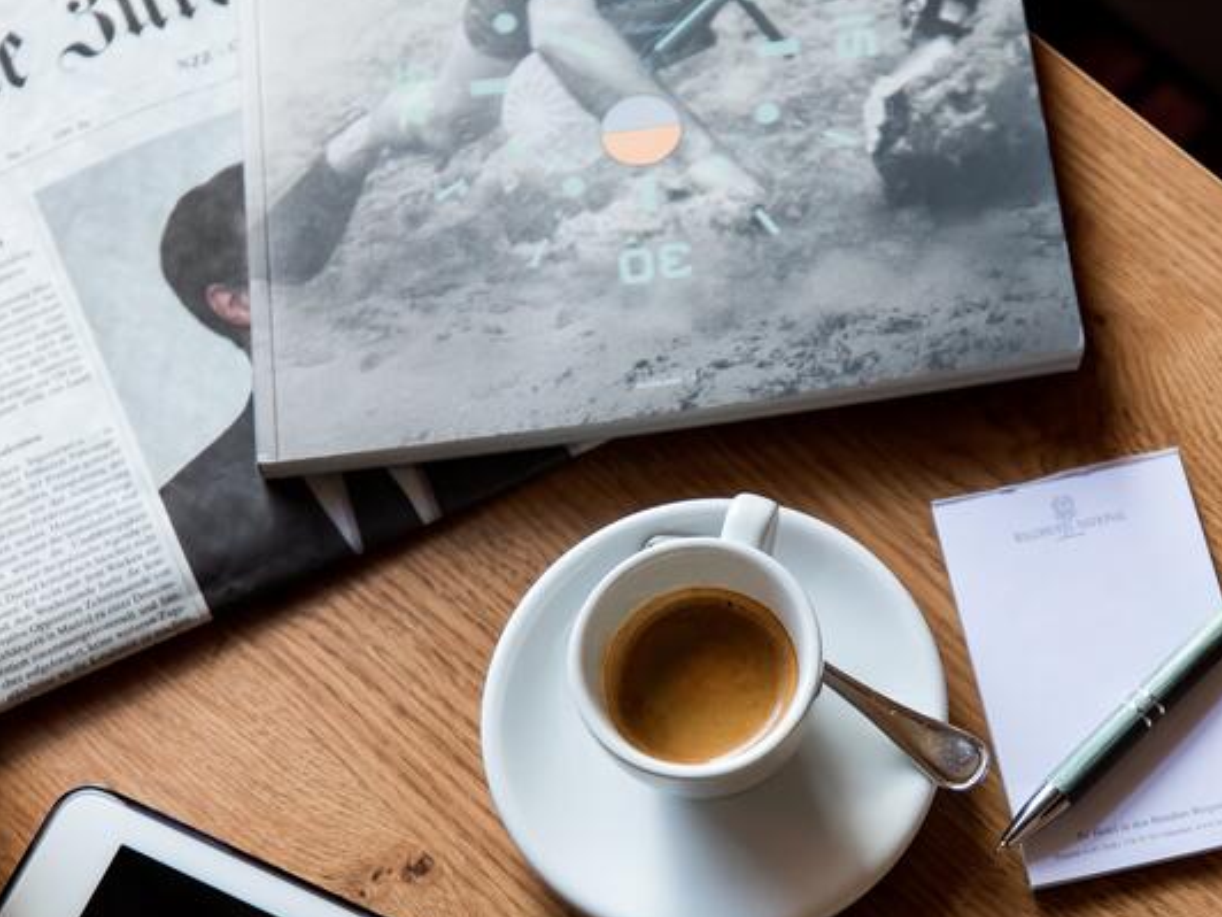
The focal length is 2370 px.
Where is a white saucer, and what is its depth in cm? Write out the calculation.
Position in the image: (736, 835)
Edge pixels: (497, 803), (942, 711)
Span in pixels = √((942 − 497)² + (803 − 711)²) = 454 px
Real span ≈ 12.0 cm
Distance = focal length × real span ÷ span in pixels = 2370 × 12.0 ÷ 454 = 62.6 cm
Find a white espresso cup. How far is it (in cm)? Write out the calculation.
Position in the image: (676, 578)
Edge pixels: (664, 789), (743, 495)
Span in pixels = √((743 − 664)² + (789 − 495)²) = 304 px
Real span ≈ 7.7 cm
Distance = focal length × real span ÷ span in pixels = 2370 × 7.7 ÷ 304 = 60.0 cm
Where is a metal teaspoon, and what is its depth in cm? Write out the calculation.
Position in the image: (906, 725)
Edge pixels: (648, 541), (979, 780)
Span in pixels = √((979 − 648)² + (780 − 541)²) = 408 px
Real span ≈ 10.6 cm
Distance = focal length × real span ÷ span in pixels = 2370 × 10.6 ÷ 408 = 61.6 cm
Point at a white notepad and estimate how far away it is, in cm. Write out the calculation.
Position in the image: (1096, 646)
Edge pixels: (1037, 481), (1179, 853)
Span in pixels = √((1179 − 1037)² + (853 − 481)²) = 398 px
Real span ≈ 10.8 cm
Distance = focal length × real span ÷ span in pixels = 2370 × 10.8 ÷ 398 = 64.3 cm
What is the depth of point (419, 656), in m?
0.658
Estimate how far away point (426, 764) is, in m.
0.651
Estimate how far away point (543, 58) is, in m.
0.669
